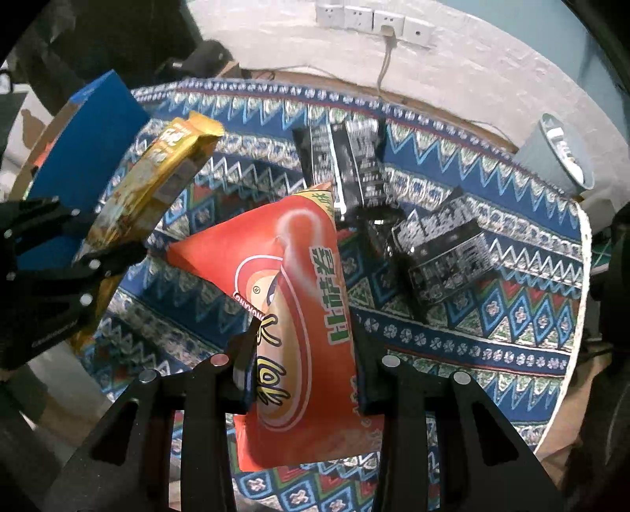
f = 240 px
what's the real distance point column 318, row 152 to the blue zigzag-patterned woven cloth at column 492, row 315
(in millimetres) A rough figure will do.

~214 mm

Is the gap between the camera and the blue zigzag-patterned woven cloth at column 492, row 315 smaller than 100 mm? Answer yes or no.

No

If I'm looking through this camera, how far away is point column 318, row 152? (in millimetres) A rough figure will do.

~191 mm

Can you tell how much farther the camera is from point column 257, row 199 than from point column 331, row 314? (in millimetres) A rough figure will do.

~136 mm

Of the two, point column 216, row 84 and point column 285, row 464, which one is farther back?

Point column 216, row 84

What's the z-distance of point column 395, row 135 from the camera? (in millimetres) A rough figure will do.

~206 mm

Say the depth of point column 210, row 167. (in millimetres) A rough figure will do.

~232 mm

